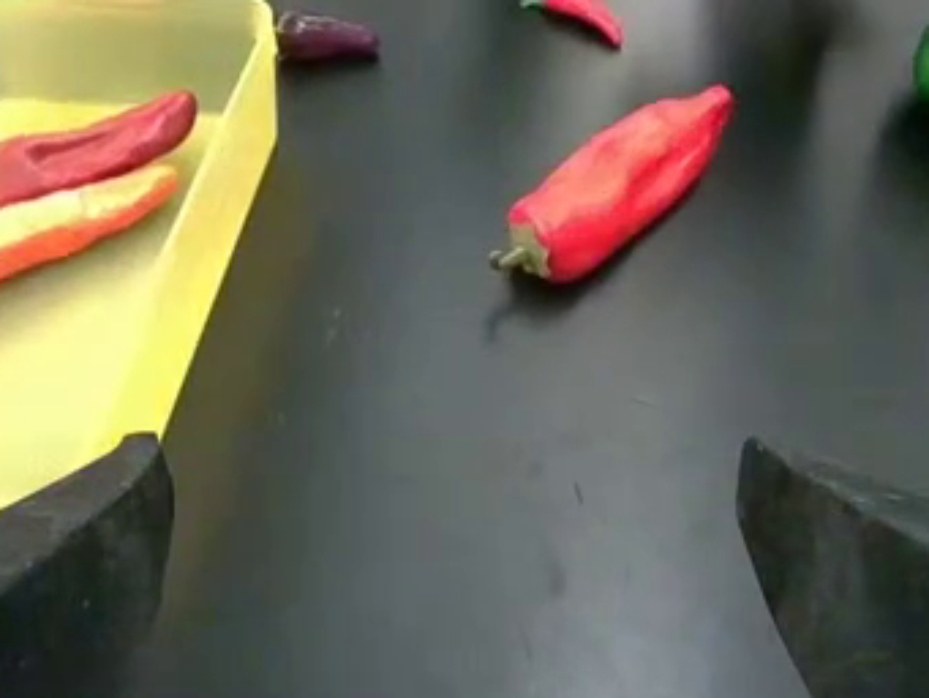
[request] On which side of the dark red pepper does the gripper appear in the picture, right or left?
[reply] Right.
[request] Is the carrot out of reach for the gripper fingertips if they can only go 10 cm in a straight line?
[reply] Yes.
